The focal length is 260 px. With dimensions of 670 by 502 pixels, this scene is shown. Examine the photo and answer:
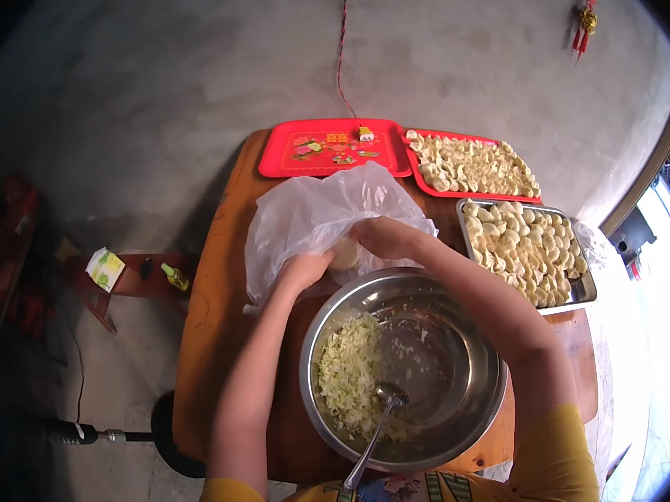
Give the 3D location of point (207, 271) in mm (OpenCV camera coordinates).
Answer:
(-250, 39, 463)

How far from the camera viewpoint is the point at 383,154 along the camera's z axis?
627mm

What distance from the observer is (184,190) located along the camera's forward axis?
0.958 metres

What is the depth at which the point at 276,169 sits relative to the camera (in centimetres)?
59.7

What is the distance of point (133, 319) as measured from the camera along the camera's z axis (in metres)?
1.015

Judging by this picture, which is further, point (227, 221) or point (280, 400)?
point (227, 221)

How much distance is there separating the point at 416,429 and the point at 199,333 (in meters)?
0.391

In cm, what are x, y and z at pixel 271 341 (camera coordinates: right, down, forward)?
(-8.4, 11.9, 32.0)

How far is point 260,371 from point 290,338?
0.348ft

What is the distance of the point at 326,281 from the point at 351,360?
5.77 inches

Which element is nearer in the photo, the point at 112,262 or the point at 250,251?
the point at 250,251

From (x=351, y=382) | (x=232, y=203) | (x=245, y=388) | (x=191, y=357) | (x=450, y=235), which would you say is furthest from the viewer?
(x=232, y=203)

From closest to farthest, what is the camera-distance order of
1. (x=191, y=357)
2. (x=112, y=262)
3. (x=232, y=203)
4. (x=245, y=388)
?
(x=245, y=388), (x=191, y=357), (x=232, y=203), (x=112, y=262)

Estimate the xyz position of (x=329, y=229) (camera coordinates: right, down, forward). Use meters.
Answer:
(-0.008, -0.032, 0.379)

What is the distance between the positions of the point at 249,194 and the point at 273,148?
163 millimetres

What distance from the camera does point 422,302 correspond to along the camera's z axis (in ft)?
1.292

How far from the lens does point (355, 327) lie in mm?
370

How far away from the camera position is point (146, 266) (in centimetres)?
71.2

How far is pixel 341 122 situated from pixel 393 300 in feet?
1.800

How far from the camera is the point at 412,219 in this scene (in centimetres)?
44.9

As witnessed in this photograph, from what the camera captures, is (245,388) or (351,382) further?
(351,382)

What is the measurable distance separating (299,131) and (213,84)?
0.316 meters

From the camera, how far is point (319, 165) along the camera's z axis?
1.989 feet
